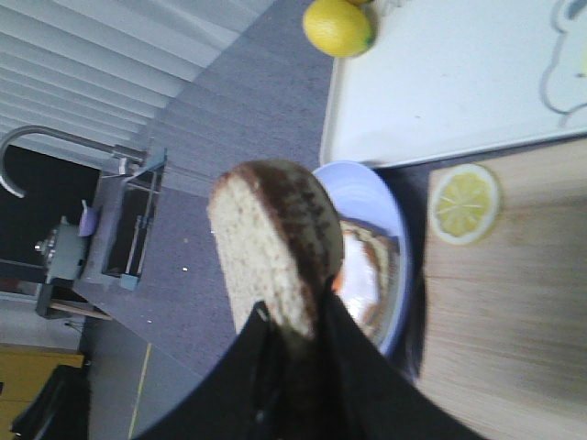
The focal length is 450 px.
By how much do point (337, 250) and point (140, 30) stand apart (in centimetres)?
96.5

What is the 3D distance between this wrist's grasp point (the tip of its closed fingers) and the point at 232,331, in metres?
0.53

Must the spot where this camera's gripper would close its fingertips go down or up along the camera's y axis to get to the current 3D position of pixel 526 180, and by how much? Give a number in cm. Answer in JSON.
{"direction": "up", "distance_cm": 5.1}

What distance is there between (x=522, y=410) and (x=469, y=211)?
128 millimetres

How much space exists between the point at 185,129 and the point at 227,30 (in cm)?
27.9

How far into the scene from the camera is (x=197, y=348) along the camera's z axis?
2.315 feet

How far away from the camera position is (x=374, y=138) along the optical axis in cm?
45.8

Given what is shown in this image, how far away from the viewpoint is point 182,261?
871 millimetres

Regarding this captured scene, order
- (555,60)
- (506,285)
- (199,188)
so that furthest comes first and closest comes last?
(199,188), (555,60), (506,285)

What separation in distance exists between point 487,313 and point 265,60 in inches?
23.29

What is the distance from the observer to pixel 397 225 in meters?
0.37

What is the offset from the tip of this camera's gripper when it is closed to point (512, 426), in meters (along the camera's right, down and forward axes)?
(0.124, 0.093, 0.145)

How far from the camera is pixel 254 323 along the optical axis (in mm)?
98

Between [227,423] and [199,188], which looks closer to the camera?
[227,423]

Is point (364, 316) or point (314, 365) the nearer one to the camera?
point (314, 365)

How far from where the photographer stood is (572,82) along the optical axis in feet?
0.97

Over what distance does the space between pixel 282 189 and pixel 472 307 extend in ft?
0.78

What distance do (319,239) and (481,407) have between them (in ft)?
0.77

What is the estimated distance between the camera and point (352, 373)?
7.8 centimetres

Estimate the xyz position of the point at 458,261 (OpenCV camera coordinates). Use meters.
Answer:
(0.118, 0.037, 0.319)

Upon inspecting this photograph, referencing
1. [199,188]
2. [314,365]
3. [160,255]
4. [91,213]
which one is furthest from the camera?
[91,213]

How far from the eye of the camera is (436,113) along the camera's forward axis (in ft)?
1.29

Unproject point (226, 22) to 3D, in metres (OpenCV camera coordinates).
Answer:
(-0.122, -0.355, 0.862)

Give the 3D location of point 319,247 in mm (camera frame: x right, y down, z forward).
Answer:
(7, 9, 105)

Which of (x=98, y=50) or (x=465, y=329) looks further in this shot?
(x=98, y=50)

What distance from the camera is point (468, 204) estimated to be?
1.049 ft

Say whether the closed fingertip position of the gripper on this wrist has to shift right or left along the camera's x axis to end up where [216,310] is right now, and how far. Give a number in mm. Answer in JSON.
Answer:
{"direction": "left", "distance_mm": 114}
